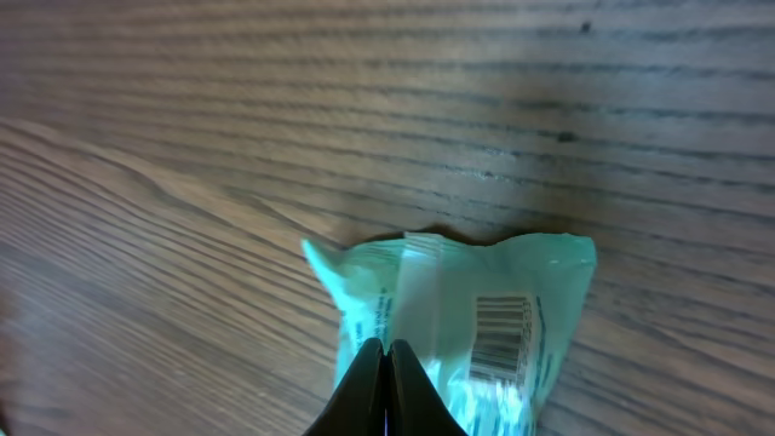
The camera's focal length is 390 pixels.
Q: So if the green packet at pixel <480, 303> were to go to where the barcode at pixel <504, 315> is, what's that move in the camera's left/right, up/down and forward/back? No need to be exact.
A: 7mm to the right, 3mm down, 1mm back
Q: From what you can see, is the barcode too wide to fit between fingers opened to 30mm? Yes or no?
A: No
